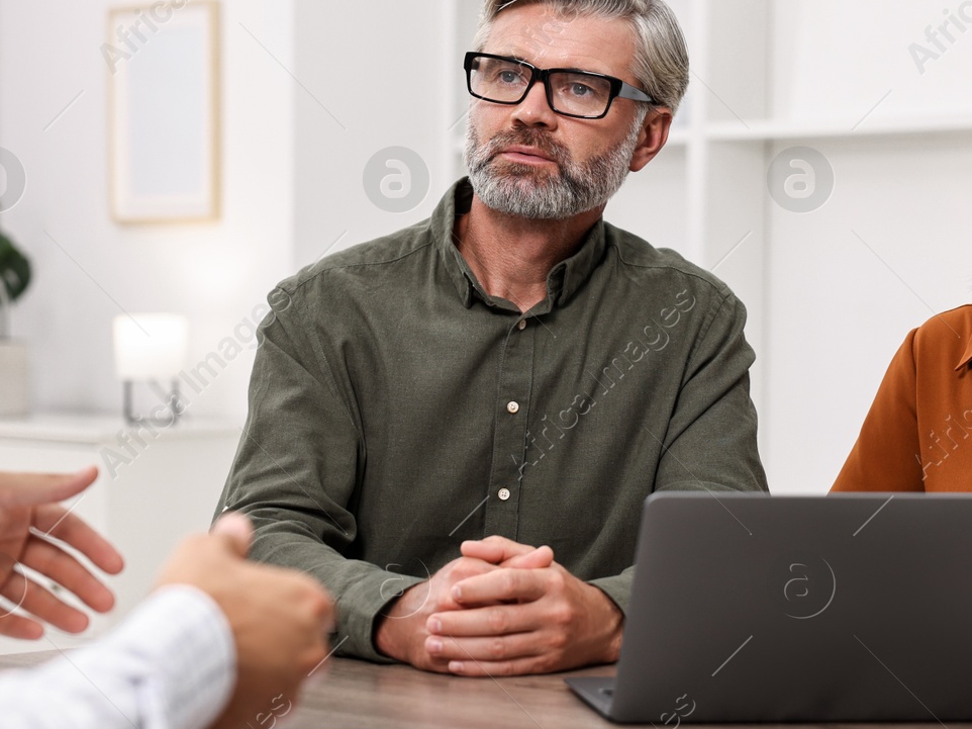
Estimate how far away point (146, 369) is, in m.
3.879
